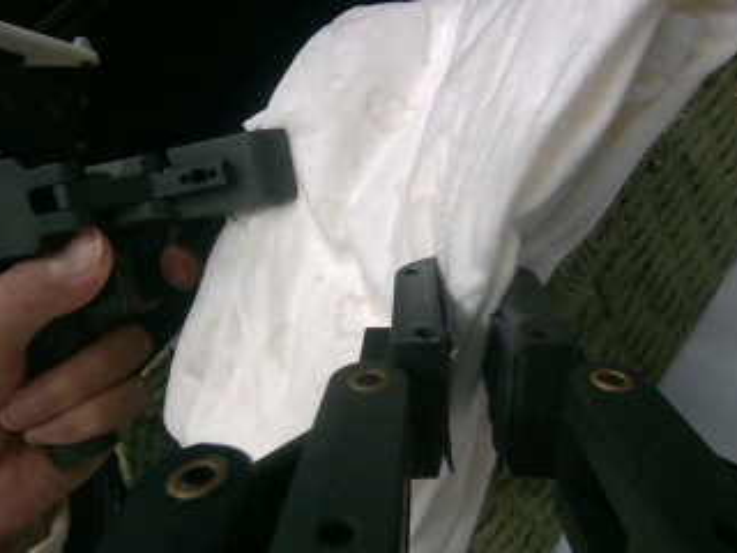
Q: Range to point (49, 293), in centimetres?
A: 16.8
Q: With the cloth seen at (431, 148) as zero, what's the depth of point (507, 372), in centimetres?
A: -4.3
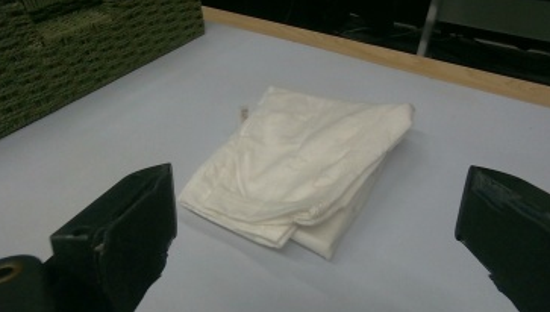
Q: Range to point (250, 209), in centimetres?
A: 23.6
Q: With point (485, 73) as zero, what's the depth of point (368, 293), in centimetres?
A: -24.4
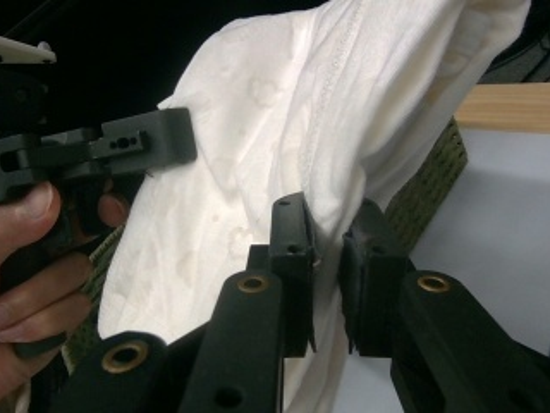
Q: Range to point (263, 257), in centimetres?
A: 8.4
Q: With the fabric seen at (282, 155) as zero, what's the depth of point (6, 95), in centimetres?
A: 7.4
